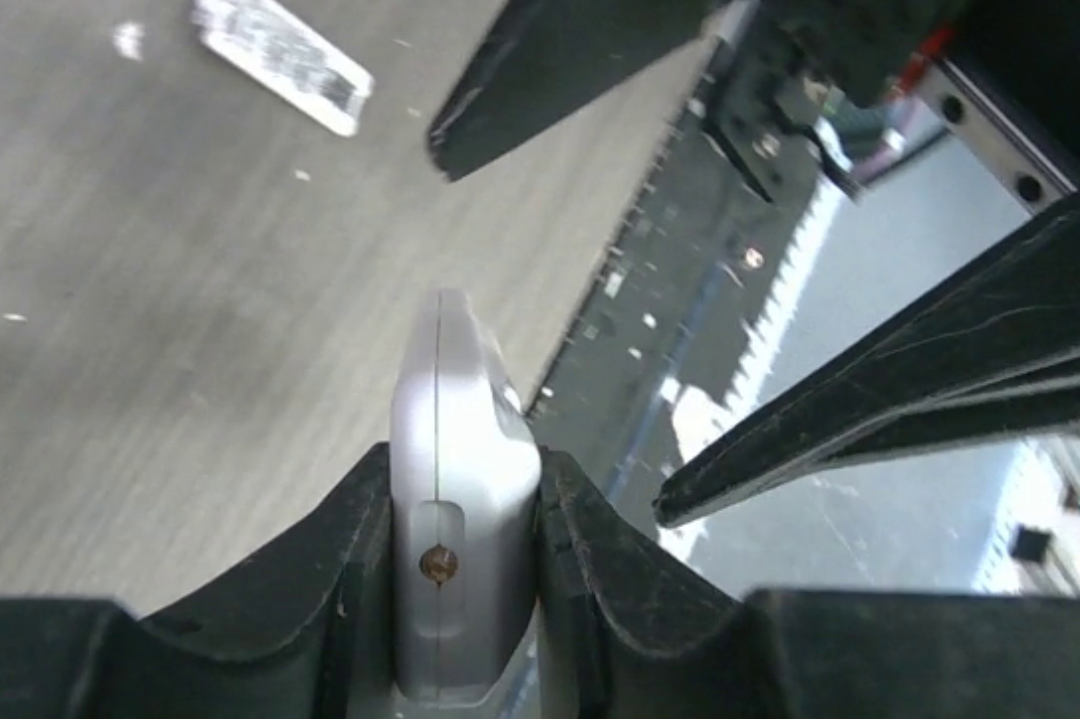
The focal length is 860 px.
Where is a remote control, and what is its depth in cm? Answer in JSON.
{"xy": [457, 507], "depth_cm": 11.2}
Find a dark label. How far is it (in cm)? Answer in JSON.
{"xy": [278, 54], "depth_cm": 26.5}
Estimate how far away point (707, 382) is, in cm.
41.5
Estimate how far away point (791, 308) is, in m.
0.455
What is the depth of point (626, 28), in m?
0.161
